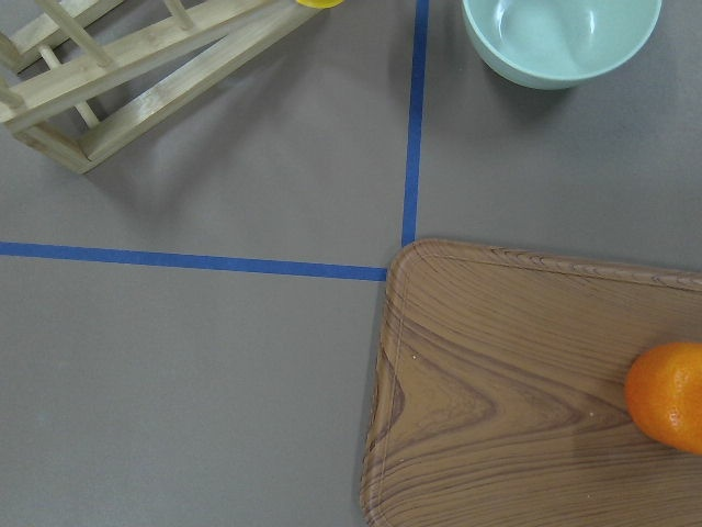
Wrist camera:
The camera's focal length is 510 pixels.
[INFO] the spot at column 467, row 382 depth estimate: 35.7 cm
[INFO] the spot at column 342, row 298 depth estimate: 37.8 cm
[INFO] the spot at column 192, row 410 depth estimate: 37.1 cm
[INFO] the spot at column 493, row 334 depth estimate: 36.0 cm
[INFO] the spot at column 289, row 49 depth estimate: 39.9 cm
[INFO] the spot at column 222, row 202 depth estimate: 38.7 cm
